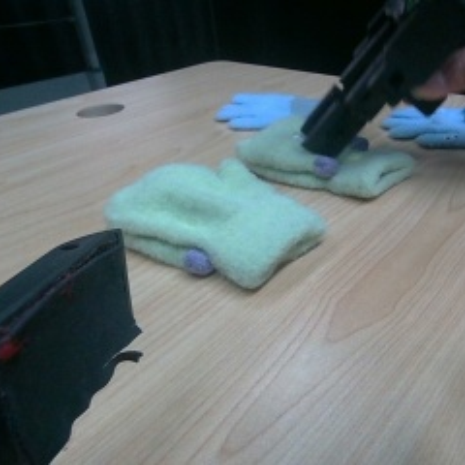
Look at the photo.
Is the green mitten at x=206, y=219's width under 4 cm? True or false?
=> false
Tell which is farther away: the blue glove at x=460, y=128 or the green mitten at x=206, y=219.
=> the blue glove
